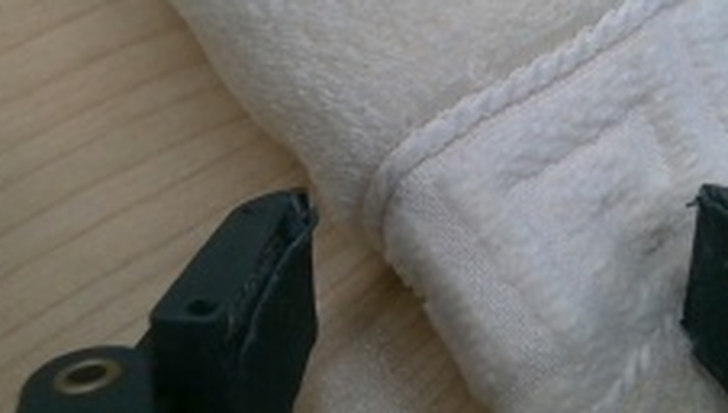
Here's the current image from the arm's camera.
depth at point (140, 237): 0.134 m
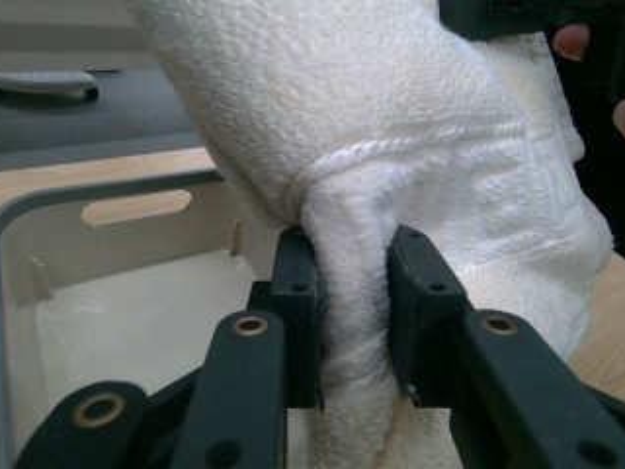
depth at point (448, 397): 0.082 m
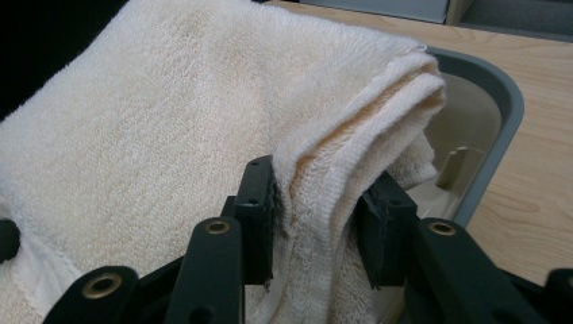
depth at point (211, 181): 0.098 m
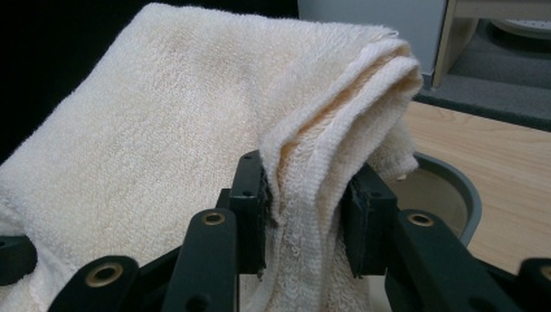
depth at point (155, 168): 0.106 m
